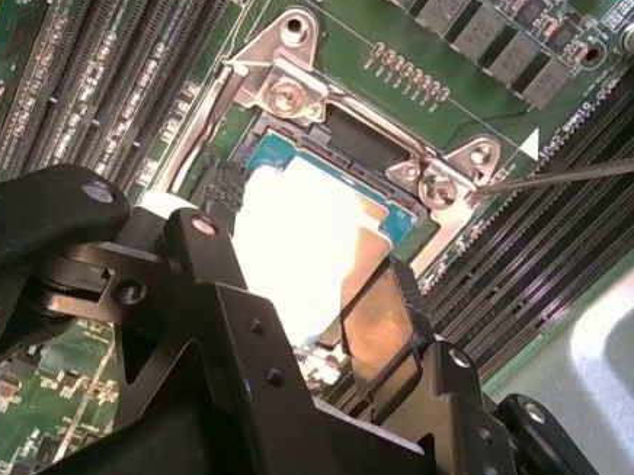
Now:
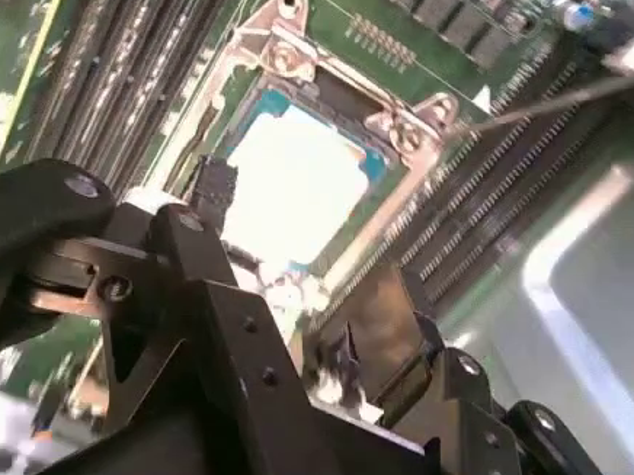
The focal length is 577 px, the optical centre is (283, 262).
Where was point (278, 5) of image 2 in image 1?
[280, 31]
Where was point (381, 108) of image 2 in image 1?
[407, 155]
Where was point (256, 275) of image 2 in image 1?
hidden
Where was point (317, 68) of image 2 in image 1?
[329, 108]
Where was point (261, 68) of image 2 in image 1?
[258, 108]
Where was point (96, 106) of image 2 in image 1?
[56, 154]
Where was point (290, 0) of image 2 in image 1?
[295, 25]
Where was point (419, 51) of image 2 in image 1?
[454, 87]
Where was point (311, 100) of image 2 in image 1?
[321, 147]
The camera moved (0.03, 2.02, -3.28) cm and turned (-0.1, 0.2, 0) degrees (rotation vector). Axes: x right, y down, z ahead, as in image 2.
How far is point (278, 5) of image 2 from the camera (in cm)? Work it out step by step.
Match in image 1: (280, 31)
Lens distortion: small
Without the rotation = (280, 31) rotated by (0.1, -0.2, 0) degrees = (278, 30)
Disparity in y = 30 − 5 = 25 px
Pixels from centre = 30 − 262 = -232 px
Depth = (focal length × move down − pixels from centre × move ahead) / disparity = (577 × 2.02 − (-232) × (-3.28)) / 25 = (1165.54 − 760.96) / 25 = 404.58 / 25 = 16.2 cm
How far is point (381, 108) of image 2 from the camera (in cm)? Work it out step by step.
Match in image 1: (407, 155)
Lens distortion: small
Without the rotation = (407, 155) rotated by (0.1, -0.2, 0) degrees = (405, 154)
Disparity in y = 154 − 108 = 46 px
Pixels from centre = 154 − 262 = -108 px
Depth = (focal length × move down − pixels from centre × move ahead) / disparity = (577 × 2.02 − (-108) × (-3.28)) / 46 = (1165.54 − 354.24) / 46 = 811.3 / 46 = 17.6 cm
